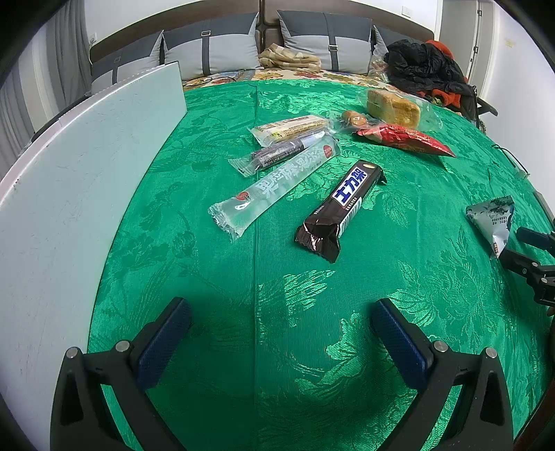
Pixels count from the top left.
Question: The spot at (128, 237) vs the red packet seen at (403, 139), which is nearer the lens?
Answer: The spot at (128, 237)

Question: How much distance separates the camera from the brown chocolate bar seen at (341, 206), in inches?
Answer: About 5.3 inches

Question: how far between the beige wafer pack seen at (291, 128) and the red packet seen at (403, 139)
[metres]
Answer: About 0.134 metres

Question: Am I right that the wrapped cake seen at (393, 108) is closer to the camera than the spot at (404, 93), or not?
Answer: Yes

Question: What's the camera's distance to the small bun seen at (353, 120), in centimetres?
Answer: About 22.1 centimetres

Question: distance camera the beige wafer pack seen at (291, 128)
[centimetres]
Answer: About 20.7 centimetres

